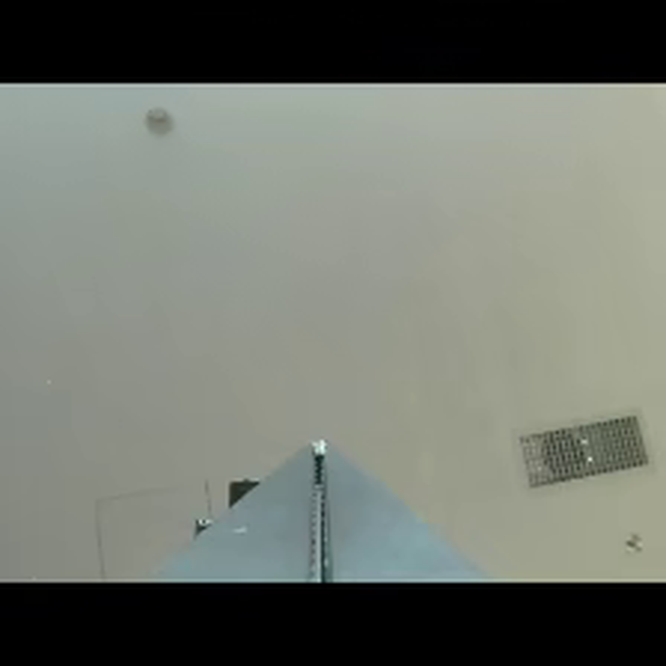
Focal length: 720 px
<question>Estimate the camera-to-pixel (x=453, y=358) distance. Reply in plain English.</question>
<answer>About 20.0 in.</answer>
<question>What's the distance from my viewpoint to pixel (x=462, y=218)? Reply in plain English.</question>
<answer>About 20.8 in from the camera.</answer>
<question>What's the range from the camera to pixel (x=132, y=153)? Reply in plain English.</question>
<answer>Approximately 20.7 in.</answer>
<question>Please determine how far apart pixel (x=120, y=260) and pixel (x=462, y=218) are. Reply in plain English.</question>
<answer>Just about 9.8 in.</answer>
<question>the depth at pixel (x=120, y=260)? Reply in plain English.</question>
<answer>Depth: 19.9 in.</answer>
